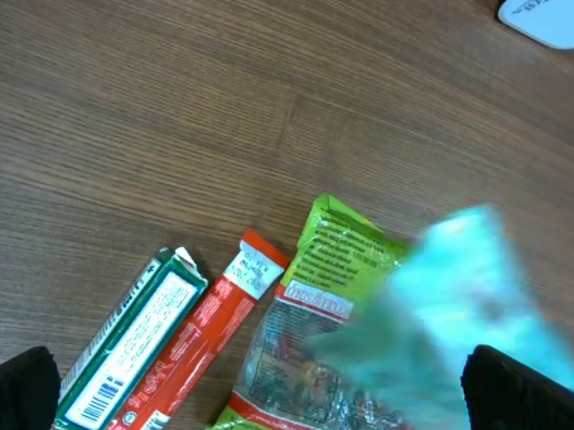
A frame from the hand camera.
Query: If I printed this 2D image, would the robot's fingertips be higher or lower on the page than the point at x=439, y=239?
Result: lower
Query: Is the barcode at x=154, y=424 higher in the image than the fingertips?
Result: no
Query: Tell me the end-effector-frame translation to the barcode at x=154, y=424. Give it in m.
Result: left: 0.061, down: 0.131, forward: 0.086
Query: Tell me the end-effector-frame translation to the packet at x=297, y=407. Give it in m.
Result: right: 0.021, down: 0.131, forward: 0.098
